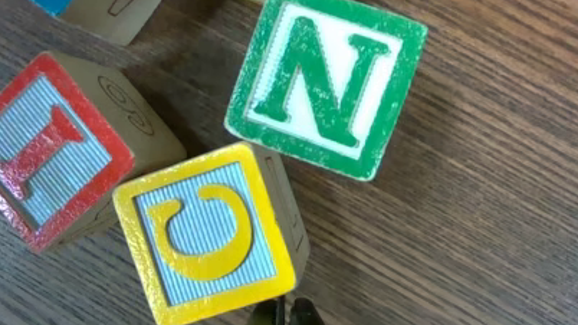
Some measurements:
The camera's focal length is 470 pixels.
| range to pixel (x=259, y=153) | 9.2 cm |
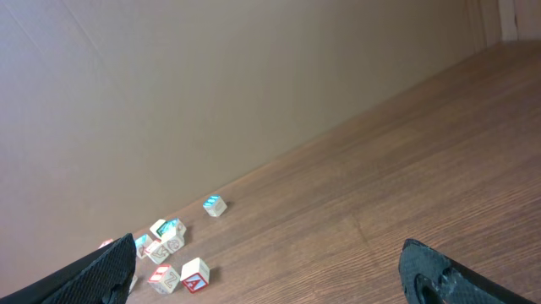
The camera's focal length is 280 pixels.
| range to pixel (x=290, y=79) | 58.1 cm |
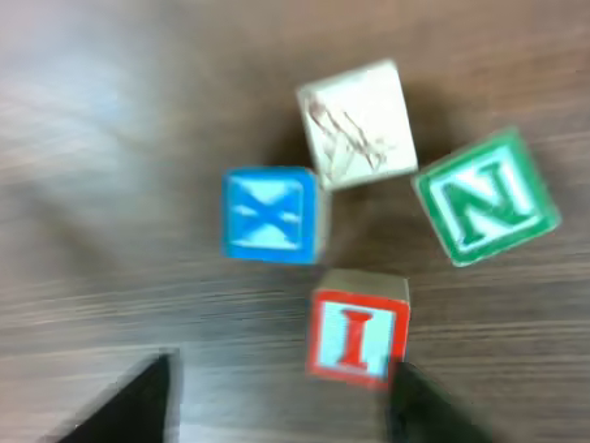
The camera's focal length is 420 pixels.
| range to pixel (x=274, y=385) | 17.8 cm |
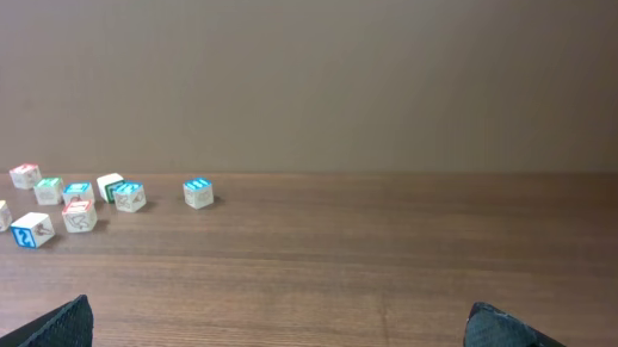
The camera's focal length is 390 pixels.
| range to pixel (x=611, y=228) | 49.2 cm |
